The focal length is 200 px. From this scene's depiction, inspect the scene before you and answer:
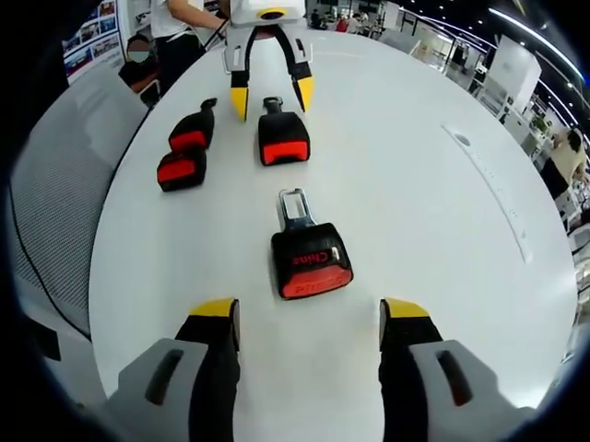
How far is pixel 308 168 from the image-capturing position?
19.9cm

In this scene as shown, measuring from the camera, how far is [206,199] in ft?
0.577

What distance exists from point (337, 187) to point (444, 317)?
16.4 cm

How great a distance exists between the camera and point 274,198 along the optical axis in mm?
178

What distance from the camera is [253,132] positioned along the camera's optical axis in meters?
0.229

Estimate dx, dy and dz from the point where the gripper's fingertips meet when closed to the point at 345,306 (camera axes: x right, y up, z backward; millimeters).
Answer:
(28, -3, -8)

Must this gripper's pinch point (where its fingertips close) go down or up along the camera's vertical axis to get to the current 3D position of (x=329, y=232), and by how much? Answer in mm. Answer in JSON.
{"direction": "up", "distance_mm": 53}

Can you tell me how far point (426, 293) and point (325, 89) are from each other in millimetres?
355

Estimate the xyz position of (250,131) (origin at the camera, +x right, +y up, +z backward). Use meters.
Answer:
(-0.067, 0.114, -0.230)

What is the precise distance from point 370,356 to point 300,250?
97 mm

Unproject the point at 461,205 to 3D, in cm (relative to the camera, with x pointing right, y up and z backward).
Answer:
(20.1, 1.7, -18.7)

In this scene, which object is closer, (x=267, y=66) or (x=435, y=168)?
(x=435, y=168)

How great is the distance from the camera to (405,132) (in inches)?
9.90

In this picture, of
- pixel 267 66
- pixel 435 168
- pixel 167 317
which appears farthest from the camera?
pixel 267 66

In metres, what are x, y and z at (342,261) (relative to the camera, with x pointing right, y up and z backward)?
(0.026, -0.027, -0.123)

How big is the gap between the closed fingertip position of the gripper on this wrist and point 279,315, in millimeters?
22

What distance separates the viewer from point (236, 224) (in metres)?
0.163

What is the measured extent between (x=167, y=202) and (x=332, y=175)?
0.583 feet

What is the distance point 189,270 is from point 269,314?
7.6 centimetres

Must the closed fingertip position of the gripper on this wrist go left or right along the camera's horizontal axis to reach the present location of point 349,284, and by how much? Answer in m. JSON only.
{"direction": "right", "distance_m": 0.033}

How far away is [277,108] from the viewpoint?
241mm

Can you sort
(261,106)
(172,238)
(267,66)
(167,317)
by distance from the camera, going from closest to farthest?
(167,317), (172,238), (261,106), (267,66)

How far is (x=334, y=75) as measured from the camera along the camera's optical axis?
35.1cm

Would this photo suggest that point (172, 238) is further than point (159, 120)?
No

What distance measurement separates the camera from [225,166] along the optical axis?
0.198 meters

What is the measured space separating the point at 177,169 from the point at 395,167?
238 millimetres

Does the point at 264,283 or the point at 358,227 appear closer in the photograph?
the point at 264,283
